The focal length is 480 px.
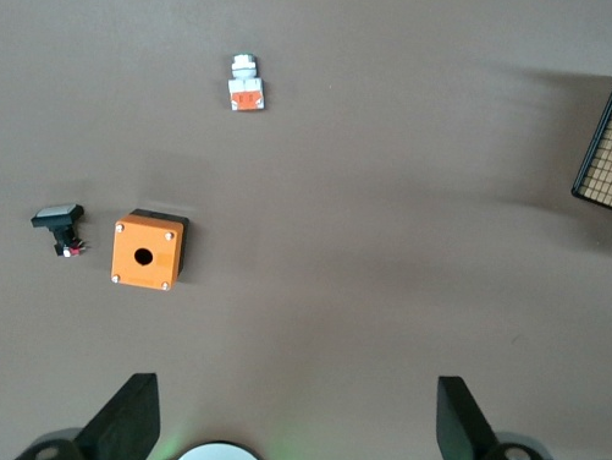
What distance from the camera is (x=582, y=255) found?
0.641 m

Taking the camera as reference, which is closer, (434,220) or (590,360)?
(434,220)

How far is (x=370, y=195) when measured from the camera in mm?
616

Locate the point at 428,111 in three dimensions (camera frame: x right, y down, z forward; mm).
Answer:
(154, -148, 586)

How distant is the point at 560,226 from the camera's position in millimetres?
630

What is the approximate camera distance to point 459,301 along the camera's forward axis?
0.659 meters

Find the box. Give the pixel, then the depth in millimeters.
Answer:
(149, 251), 569 millimeters

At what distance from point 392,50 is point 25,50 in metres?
0.435

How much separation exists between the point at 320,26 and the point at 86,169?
0.340 m

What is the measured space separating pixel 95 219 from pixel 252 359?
28.3cm

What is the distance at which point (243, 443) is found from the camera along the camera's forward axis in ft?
2.361

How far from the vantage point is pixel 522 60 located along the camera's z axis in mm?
570

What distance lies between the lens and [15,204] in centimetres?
61.5

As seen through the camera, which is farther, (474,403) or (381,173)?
(381,173)

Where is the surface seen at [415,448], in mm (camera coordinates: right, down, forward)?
(170, 337, 727)

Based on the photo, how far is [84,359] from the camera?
67.7cm

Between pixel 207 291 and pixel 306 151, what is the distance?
0.233m
